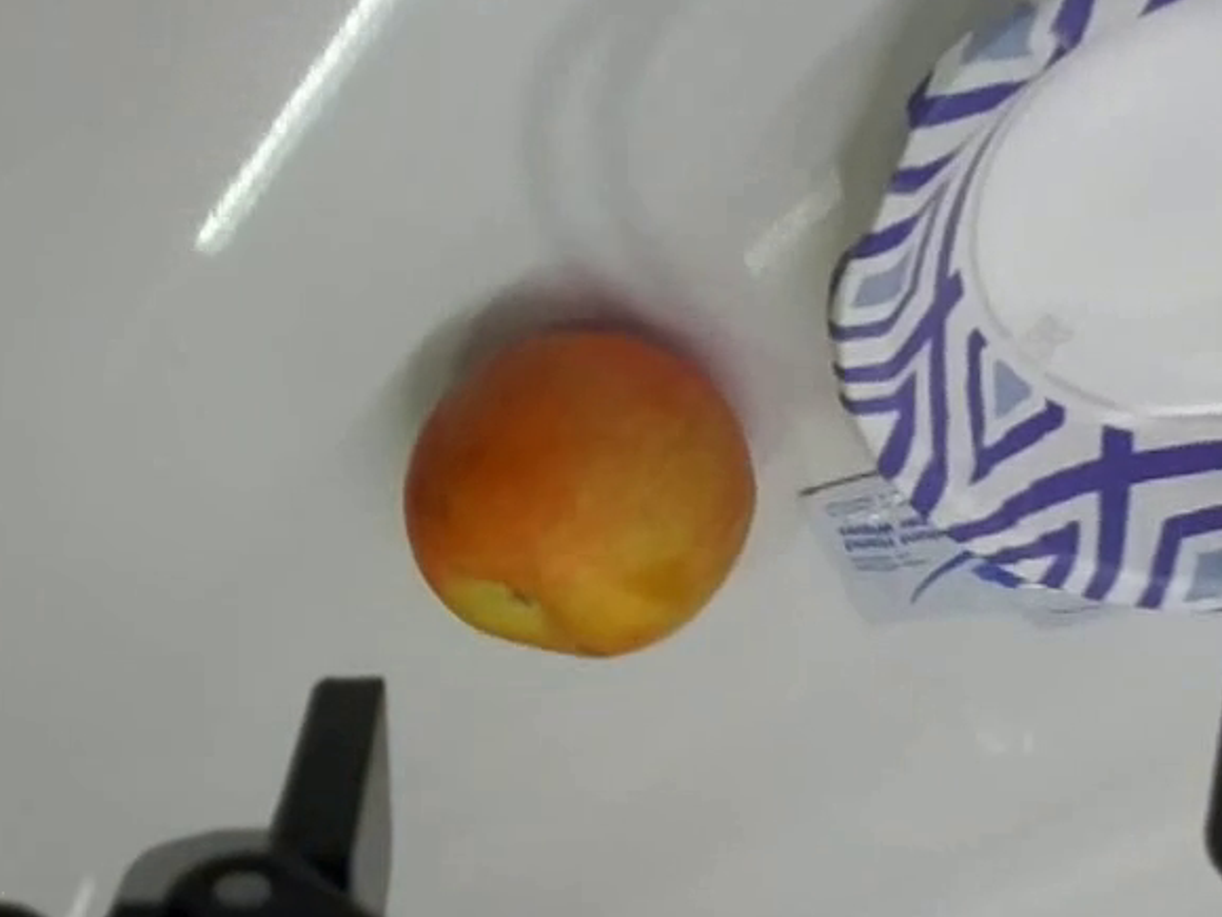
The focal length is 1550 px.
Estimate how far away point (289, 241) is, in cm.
36.1
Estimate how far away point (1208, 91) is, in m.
0.296
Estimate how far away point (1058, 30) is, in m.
0.262
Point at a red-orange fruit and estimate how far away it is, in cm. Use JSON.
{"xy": [584, 490], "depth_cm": 33.6}
